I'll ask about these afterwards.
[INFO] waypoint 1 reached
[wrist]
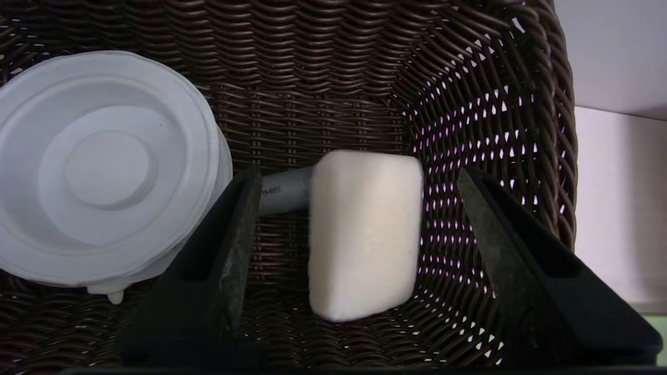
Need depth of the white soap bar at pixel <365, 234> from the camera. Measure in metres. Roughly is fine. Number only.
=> 0.17
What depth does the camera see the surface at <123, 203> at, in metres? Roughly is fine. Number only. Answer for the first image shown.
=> 0.16
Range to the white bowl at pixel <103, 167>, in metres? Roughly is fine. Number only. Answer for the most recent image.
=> 0.16
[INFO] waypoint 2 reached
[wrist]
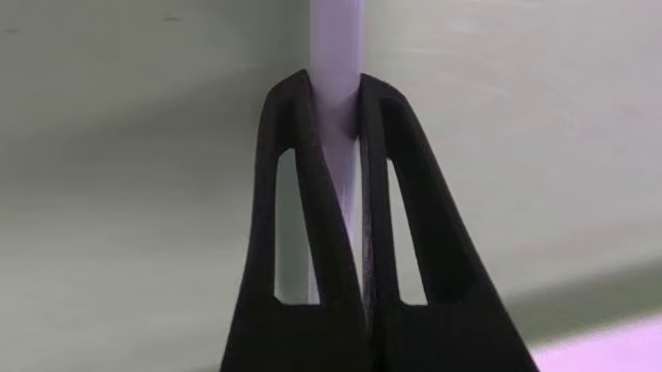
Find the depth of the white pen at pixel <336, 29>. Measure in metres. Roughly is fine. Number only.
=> 0.12
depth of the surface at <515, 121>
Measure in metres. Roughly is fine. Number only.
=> 0.15
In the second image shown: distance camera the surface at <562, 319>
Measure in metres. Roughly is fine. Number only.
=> 0.19
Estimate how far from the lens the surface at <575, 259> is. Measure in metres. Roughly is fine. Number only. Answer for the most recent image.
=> 0.18
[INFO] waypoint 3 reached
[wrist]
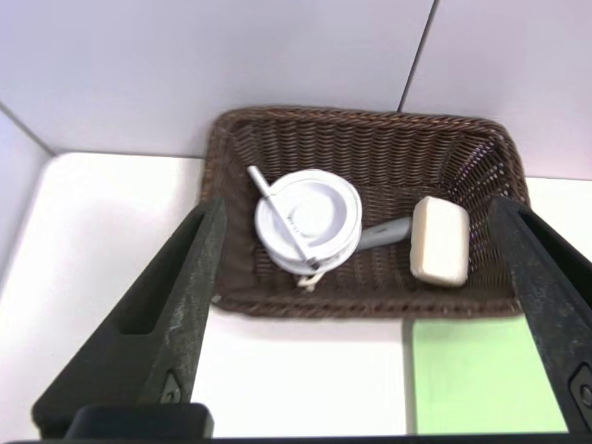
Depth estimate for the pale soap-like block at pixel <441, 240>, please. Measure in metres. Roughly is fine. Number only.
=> 0.39
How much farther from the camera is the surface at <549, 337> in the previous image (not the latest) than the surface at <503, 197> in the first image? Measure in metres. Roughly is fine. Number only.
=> 0.09
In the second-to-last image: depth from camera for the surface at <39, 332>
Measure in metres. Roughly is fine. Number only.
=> 0.16
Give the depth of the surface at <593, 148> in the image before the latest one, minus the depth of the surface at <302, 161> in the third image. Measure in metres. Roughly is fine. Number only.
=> -0.29
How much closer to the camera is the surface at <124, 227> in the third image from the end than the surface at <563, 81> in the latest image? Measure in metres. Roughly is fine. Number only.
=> 0.18
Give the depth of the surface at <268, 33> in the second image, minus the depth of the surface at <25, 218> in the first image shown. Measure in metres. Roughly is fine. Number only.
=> -0.02
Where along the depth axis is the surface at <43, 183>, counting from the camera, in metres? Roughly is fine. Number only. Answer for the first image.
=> 0.16
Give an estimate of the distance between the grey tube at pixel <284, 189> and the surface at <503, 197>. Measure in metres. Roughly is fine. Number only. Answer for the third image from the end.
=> 0.12
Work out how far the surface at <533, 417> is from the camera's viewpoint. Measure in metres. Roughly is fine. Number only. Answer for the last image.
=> 0.37
